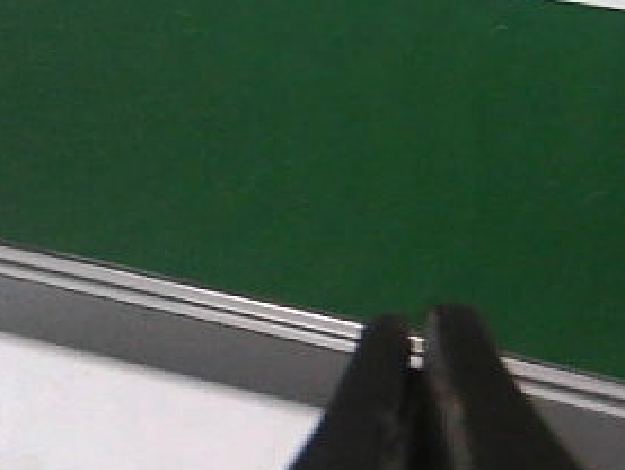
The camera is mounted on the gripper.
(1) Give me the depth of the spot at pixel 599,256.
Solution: 34.6 cm.
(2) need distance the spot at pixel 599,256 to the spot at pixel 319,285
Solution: 8.8 cm.
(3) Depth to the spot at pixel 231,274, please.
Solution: 36.2 cm.
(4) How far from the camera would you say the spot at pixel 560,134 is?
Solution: 37.3 cm.
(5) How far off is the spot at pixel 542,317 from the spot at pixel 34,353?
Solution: 20.0 cm.
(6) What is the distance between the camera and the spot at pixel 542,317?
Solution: 33.8 cm.
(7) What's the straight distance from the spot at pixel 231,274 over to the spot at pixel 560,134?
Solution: 12.0 cm.
